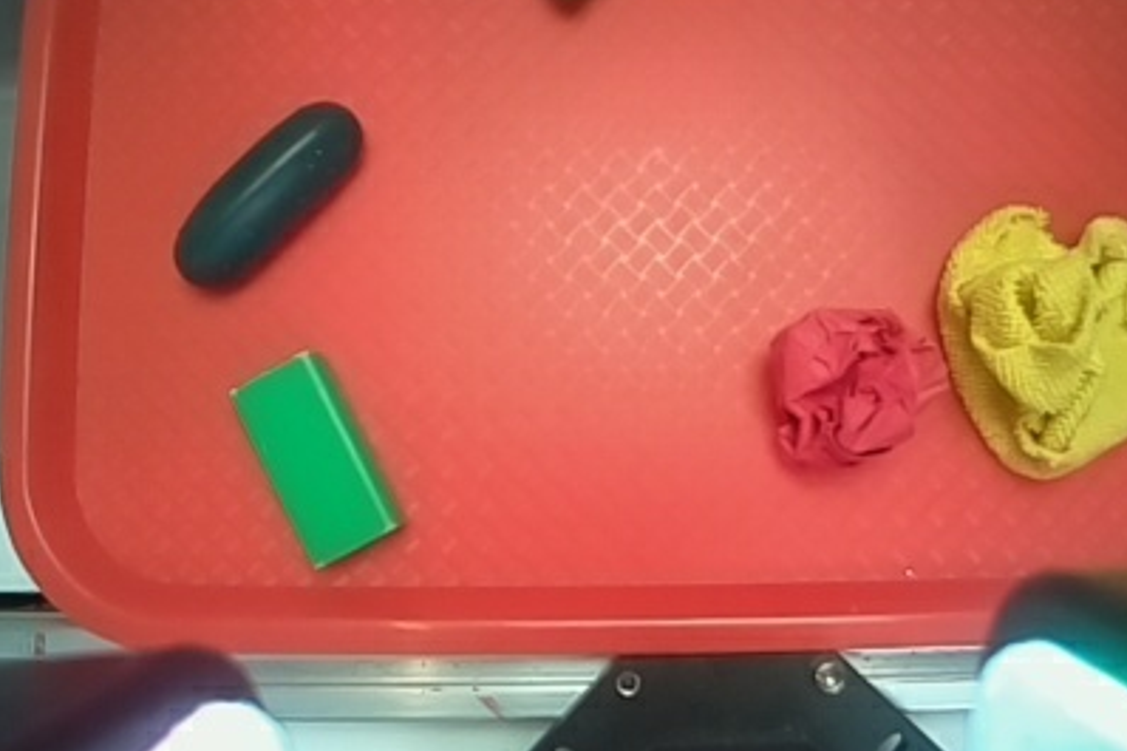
Prompt: Let's figure out how wide the pickle is. Tell me briefly.
Response: About 2.8 centimeters across.

Prompt: How much does the light green block measure along its longest side? Tell me briefly.
Response: close to 6.4 centimeters

Prompt: Estimate the true distance between the light green block at column 315, row 457 and the tray at column 635, row 593. Tell me briefly.
Response: Straight line: 10.8 centimeters.

Prompt: How long is the pickle from one end to the other? Tell me briefly.
Response: About 7.4 centimeters.

Prompt: Exceeds 5 centimeters in width: the light green block? Answer yes or no.
Response: No.

Prompt: Depth estimate for the pickle, please. Answer in a sentence.
Response: Its depth is about 29.1 centimeters.

